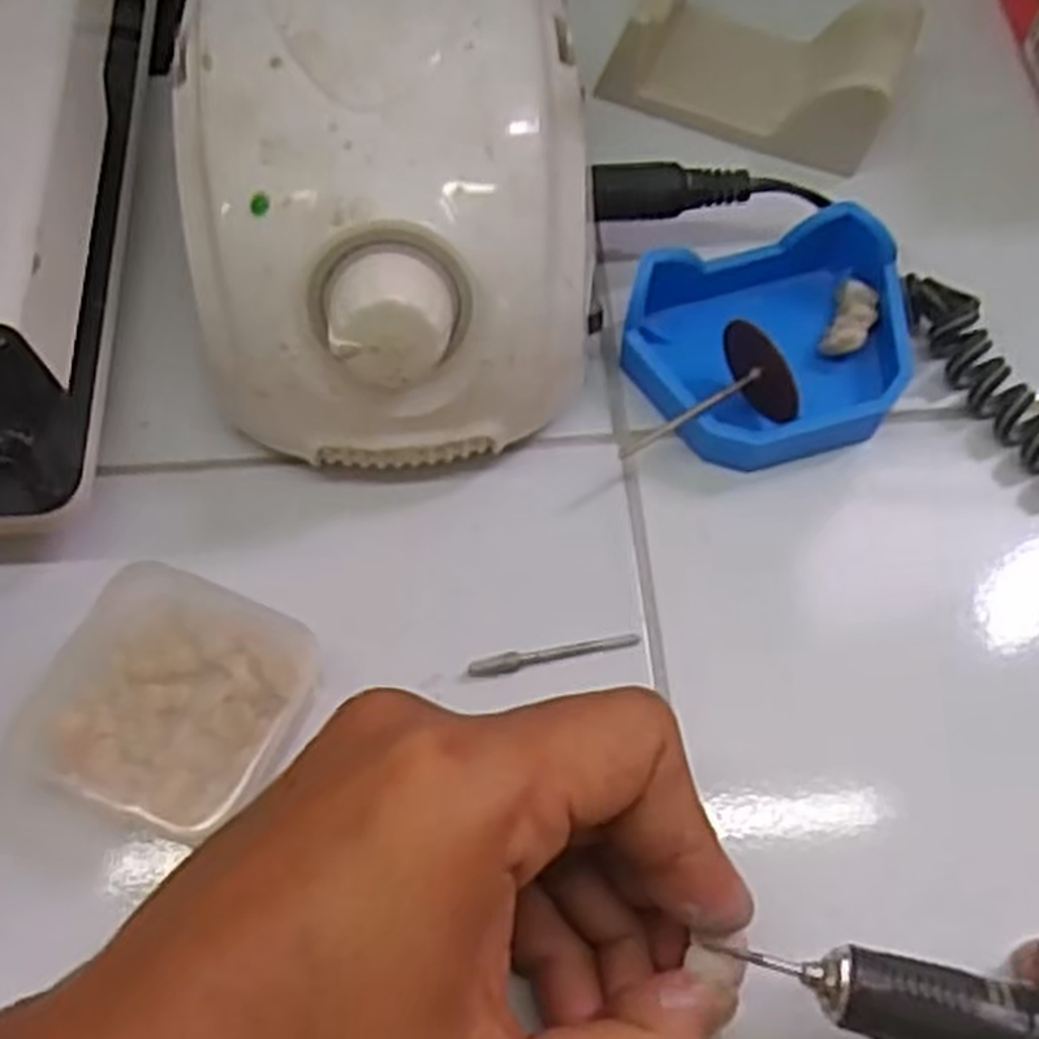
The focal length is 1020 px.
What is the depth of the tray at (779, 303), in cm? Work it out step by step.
Edge pixels: (620, 342), (912, 342)
Actual span ≈ 8.2 cm
Apparent span = 912 − 620 = 292 px
Depth = focal length × actual span ÷ apparent span = 1020 × 8.2 ÷ 292 = 28.6 cm
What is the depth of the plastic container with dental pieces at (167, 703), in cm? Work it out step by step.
Edge pixels: (59, 649), (282, 753)
Actual span ≈ 5.9 cm
Apparent span = √((282 − 59)² + (753 − 649)²) = 246 px
Depth = focal length × actual span ÷ apparent span = 1020 × 5.9 ÷ 246 = 24.5 cm
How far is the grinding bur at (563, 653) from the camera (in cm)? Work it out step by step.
Edge pixels: (464, 673), (640, 635)
Actual span ≈ 4.6 cm
Apparent span = √((640 − 464)² + (673 − 635)²) = 180 px
Depth = focal length × actual span ÷ apparent span = 1020 × 4.6 ÷ 180 = 26.1 cm
